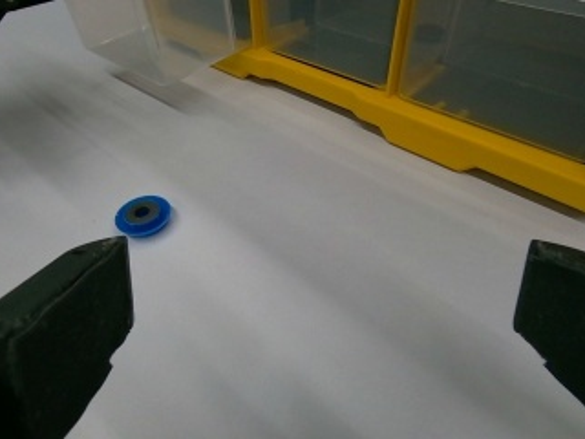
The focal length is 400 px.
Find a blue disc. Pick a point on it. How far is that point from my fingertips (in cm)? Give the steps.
Where the fingertips would meet: at (314, 242), depth: about 11.2 cm
Blue disc: at (141, 218), depth: about 20.9 cm
Forward = object depth - fingertip depth = 20.9 - 11.2 = 9.7 cm
Right of the fingertips: about -8.3 cm
Down from the fingertips: about -0.7 cm
Distance = sqrt(forward^2 + right^2 + down^2) = sqrt(9.7^2 + (-8.3)^2 + (-0.7)^2) = 12.8 cm
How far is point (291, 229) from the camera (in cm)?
20.8
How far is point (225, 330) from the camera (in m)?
0.169
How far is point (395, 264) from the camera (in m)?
0.189
